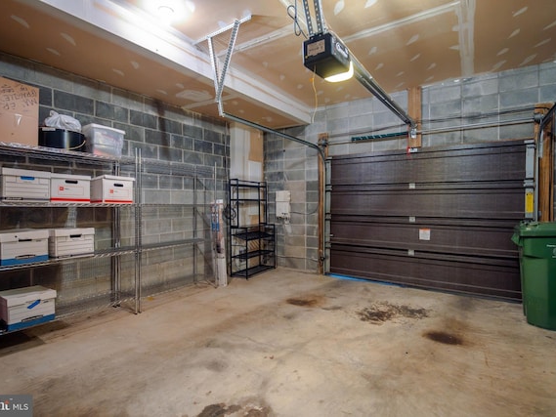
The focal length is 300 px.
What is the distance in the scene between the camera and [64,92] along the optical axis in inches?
122

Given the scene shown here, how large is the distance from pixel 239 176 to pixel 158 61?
2517 mm

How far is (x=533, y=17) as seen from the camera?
2.60 metres

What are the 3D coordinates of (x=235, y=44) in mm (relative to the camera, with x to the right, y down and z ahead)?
(-426, -1665, 3040)

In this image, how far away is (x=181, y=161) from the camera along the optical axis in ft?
14.1

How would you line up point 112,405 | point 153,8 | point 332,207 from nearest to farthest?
point 112,405 < point 153,8 < point 332,207

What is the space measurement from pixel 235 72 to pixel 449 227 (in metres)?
3.40

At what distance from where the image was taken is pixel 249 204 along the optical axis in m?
5.34

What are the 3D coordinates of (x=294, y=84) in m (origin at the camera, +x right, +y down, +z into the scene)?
(0.23, -1.68, 4.06)

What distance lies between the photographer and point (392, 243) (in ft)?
14.4

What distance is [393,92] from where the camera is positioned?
14.2ft

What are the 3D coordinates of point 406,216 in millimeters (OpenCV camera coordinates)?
(1835, 112, 4300)

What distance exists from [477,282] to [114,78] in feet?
16.3

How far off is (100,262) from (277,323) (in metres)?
2.12

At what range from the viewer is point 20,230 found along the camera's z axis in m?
2.52

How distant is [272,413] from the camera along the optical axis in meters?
1.70

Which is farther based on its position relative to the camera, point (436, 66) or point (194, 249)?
point (194, 249)

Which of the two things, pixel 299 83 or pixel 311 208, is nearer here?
pixel 299 83

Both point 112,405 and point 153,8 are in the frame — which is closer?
point 112,405

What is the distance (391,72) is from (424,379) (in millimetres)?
3302

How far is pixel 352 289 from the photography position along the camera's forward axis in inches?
163

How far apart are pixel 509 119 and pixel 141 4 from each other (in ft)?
13.6

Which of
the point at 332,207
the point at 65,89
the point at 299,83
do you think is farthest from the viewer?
the point at 332,207
